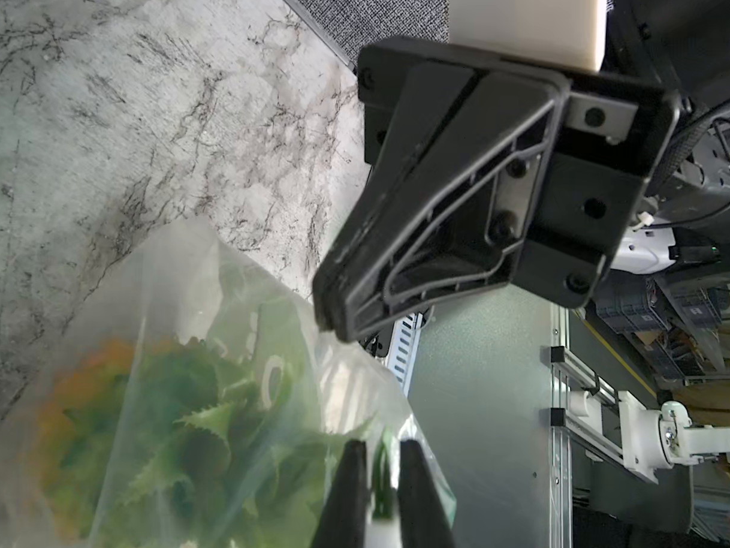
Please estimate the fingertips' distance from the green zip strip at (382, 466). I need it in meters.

0.007

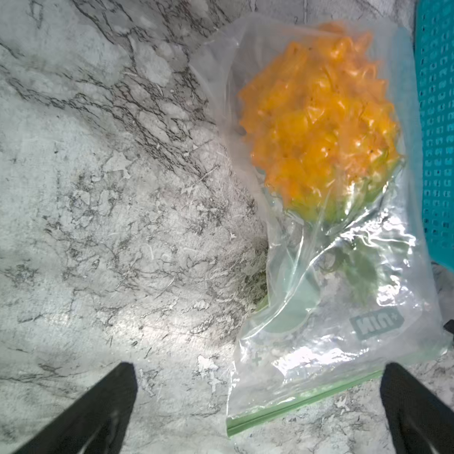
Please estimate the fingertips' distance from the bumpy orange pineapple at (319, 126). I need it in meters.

0.138

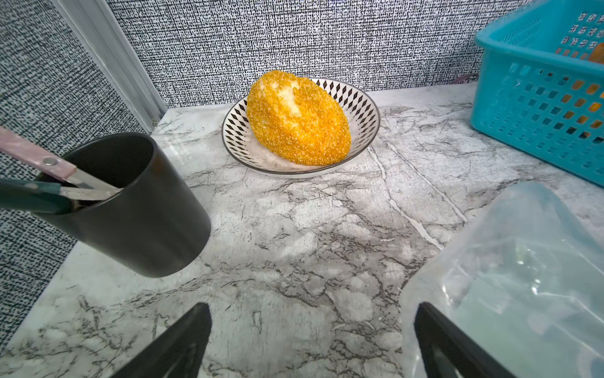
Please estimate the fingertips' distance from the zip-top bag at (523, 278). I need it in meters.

0.196

